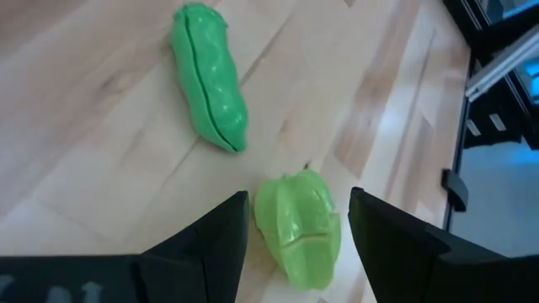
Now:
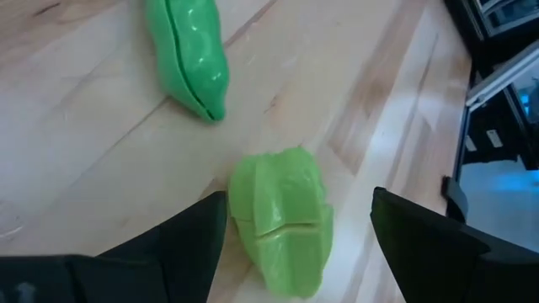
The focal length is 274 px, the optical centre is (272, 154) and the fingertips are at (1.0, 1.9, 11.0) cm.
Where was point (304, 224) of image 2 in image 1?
[316, 234]
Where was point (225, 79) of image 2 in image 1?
[245, 119]
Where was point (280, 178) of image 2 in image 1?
[295, 199]
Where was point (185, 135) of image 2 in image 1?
[216, 165]
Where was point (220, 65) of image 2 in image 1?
[240, 107]
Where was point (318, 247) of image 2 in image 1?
[329, 251]
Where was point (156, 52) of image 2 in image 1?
[188, 103]
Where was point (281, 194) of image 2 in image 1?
[297, 210]
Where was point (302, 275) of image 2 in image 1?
[317, 272]
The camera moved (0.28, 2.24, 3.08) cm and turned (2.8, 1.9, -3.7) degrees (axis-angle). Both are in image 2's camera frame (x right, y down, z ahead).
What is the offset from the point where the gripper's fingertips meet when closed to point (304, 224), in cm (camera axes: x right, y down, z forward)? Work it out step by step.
In image 1: (316, 234)
Lens distortion: small
Corrected for the turn = (316, 234) rotated by (-2.8, -1.9, 3.7) degrees = (302, 251)
Disparity in y = 251 - 224 = 27 px
Pixels from centre = 251 - 154 = 97 px
Depth = (focal length * move down - pixels from centre * move ahead) / disparity = (274 * 2.24 - 97 * 3.08) / 27 = (613.76 - 298.76) / 27 = 315 / 27 = 11.7 cm
Right of the camera = (x - centre x) * depth / focal length = (304 - 272) * 11.7 / 274 = 1.4 cm
Down from the camera = (y - centre y) * depth / focal length = (224 - 154) * 11.7 / 274 = 3.0 cm
Offset = (right, down, depth) - fingertips = (1.4, 3.0, 11.7) - (1.0, 1.9, 11.0) = (0.4, 1.1, 0.7) cm
Between the fingers? maybe
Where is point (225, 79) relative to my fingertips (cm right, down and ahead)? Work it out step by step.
In image 1: (245, 119)
Lens distortion: small
Corrected for the turn = (245, 119) rotated by (-2.8, -1.9, 3.7) degrees = (238, 130)
Disparity in y = 130 - 79 = 51 px
Pixels from centre = 130 - 154 = -24 px
Depth = (focal length * move down - pixels from centre * move ahead) / disparity = (274 * 2.24 - (-24) * 3.08) / 51 = (613.76 - (-73.92)) / 51 = 687.68 / 51 = 13.5 cm
Right of the camera = (x - centre x) * depth / focal length = (225 - 272) * 13.5 / 274 = -2.3 cm
Down from the camera = (y - centre y) * depth / focal length = (79 - 154) * 13.5 / 274 = -3.7 cm
Offset = (right, down, depth) - fingertips = (-2.3, -3.7, 13.5) - (1.0, 1.9, 11.0) = (-3.3, -5.6, 2.5) cm
Between the fingers? no
